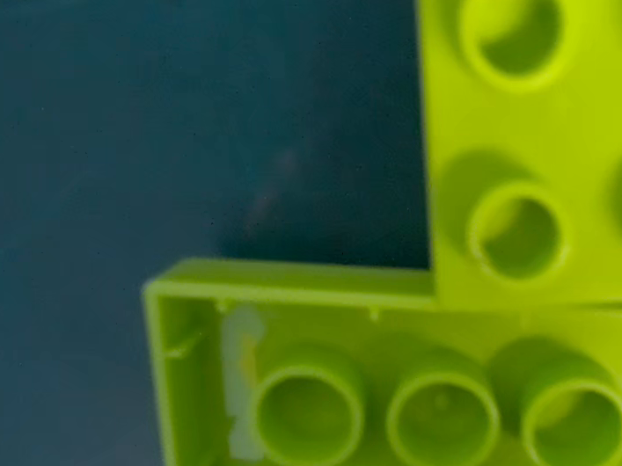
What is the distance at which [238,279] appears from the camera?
6.9 centimetres

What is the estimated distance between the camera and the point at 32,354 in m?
0.09

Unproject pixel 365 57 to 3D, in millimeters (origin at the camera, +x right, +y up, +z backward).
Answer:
(7, 19, -72)

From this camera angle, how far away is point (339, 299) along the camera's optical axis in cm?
6.4

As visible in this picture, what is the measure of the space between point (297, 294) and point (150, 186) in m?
0.03

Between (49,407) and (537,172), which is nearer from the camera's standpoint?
(537,172)

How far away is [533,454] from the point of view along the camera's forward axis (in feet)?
0.20

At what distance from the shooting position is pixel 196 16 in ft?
0.25

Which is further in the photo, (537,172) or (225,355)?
(225,355)

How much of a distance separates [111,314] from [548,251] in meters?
0.06

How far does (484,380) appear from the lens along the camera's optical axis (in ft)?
0.20

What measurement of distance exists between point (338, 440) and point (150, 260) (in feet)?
0.11

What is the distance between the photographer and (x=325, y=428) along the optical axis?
0.228 feet

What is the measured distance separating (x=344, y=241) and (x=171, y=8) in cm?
3.1

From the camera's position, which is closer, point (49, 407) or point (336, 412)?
point (336, 412)

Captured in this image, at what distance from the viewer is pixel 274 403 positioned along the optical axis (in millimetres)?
70

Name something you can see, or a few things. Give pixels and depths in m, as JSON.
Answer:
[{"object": "hollow-side-up green lego", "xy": [432, 418], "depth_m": 0.067}]

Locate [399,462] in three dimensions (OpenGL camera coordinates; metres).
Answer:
(0.011, -0.026, -0.070)
